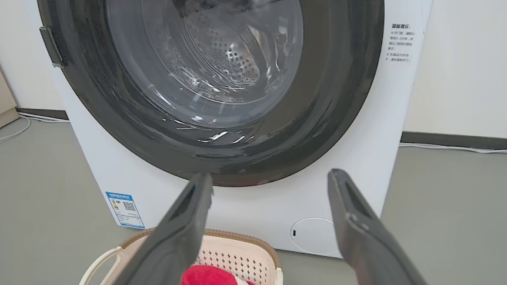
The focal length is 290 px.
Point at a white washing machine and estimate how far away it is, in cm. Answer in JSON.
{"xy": [232, 30], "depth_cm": 48.3}
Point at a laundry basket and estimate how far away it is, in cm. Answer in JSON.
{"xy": [234, 252], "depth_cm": 58.1}
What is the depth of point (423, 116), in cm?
104.7
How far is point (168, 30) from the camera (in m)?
0.503
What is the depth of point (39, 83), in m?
1.360
